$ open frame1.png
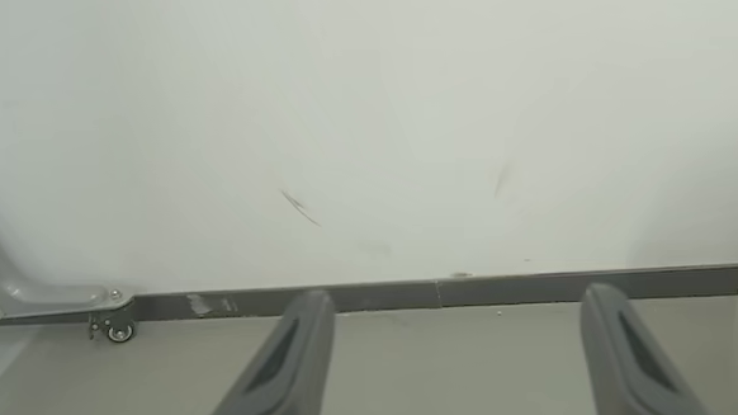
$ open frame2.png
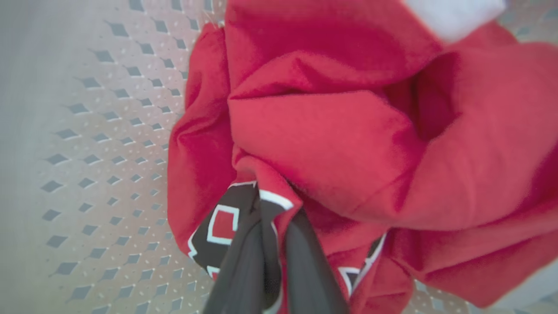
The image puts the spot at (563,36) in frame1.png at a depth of sixty-eight centimetres.
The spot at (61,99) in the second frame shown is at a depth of eleven centimetres.
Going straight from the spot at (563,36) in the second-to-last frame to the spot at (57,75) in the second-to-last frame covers sixty-one centimetres.
